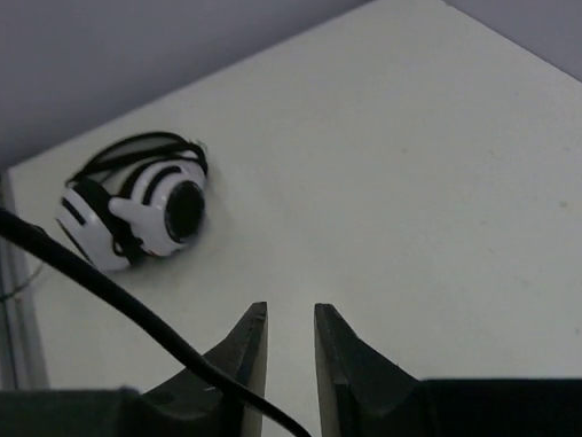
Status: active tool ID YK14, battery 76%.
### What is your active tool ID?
YK14

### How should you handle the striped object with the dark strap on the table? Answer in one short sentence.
Grip it gently around its body and lift slowly so the strap or any cord doesn't snag.

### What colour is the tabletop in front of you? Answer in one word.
White

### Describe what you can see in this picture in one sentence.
Your dark gripper fingers point towards a pale, dimly lit table with a black-and-white headphone-like object on the left, and a black cable crosses the lower left of the view.

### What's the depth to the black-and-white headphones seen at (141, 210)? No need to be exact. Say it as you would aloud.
seventeen inches

